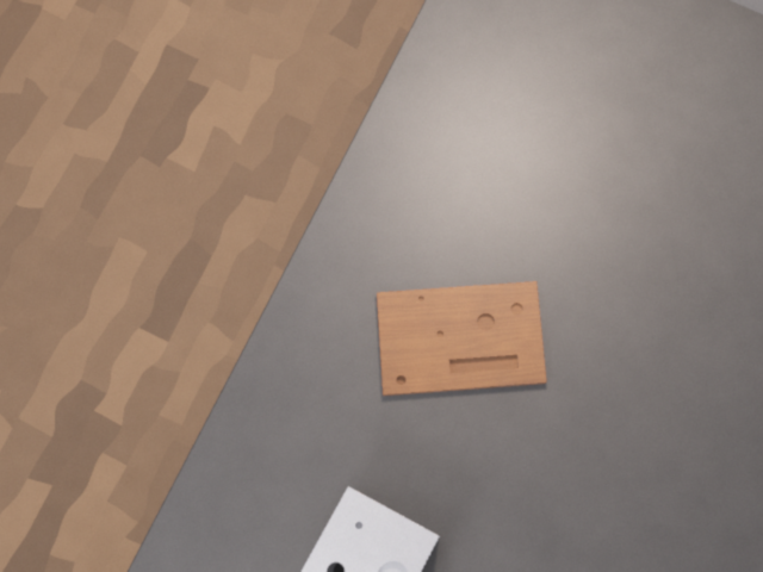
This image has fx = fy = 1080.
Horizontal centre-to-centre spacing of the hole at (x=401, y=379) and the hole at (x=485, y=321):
11 centimetres
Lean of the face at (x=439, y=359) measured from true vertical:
90°
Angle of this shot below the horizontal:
76°
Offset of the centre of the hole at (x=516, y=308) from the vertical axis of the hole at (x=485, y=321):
4 centimetres
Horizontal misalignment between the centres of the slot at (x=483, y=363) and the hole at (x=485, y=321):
5 centimetres
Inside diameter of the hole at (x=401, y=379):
1 centimetre
